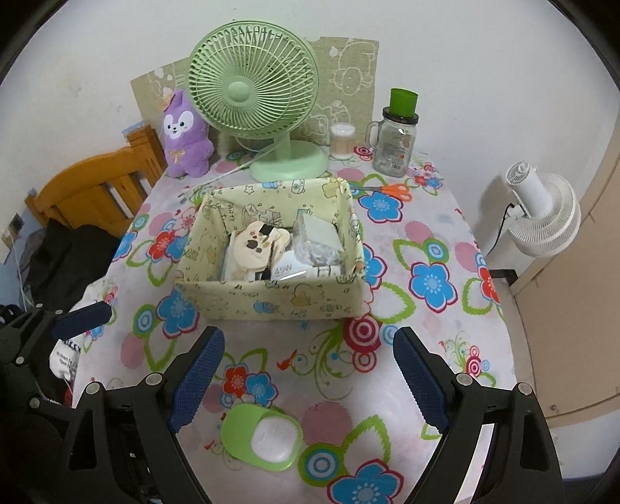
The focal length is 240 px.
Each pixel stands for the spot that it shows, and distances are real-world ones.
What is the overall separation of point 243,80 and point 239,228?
23.0cm

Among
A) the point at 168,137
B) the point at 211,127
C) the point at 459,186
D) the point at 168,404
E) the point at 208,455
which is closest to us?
the point at 168,404

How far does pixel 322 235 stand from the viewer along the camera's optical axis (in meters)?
0.303

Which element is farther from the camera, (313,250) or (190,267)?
(313,250)

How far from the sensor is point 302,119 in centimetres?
33.1

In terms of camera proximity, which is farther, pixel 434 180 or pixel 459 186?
pixel 459 186

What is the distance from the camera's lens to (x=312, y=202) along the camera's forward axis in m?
0.328

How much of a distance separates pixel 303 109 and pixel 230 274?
0.897 ft

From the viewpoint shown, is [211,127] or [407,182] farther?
[211,127]

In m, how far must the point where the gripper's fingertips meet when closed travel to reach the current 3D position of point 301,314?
0.149

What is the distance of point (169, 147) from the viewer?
0.443m

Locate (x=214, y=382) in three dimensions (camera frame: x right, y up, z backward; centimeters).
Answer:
(-11.8, -14.7, -25.7)

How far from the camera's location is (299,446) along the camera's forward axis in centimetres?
20.2

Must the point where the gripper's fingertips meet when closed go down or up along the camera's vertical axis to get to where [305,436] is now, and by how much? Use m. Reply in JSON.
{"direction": "down", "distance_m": 0.157}

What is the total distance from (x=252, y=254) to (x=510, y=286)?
151.7cm

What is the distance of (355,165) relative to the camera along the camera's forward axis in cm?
50.1

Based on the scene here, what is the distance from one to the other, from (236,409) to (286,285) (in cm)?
16.4

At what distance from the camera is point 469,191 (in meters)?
0.650

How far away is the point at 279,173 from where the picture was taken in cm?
46.3

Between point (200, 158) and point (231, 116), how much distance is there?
0.716ft

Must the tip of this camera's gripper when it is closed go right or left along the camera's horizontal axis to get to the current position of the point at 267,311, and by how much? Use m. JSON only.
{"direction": "left", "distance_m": 0.049}

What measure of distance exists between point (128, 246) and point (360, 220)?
0.468 meters

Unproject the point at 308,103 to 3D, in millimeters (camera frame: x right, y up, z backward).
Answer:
(0, 247, -303)

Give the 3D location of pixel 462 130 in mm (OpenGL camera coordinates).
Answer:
(424, 372, -479)

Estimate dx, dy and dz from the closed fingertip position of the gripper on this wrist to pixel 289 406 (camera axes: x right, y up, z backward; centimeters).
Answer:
(-2.3, -12.6, -11.2)

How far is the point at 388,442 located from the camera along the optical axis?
0.208 m

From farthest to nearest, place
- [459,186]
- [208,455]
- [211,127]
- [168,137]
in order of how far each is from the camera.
[459,186], [211,127], [168,137], [208,455]
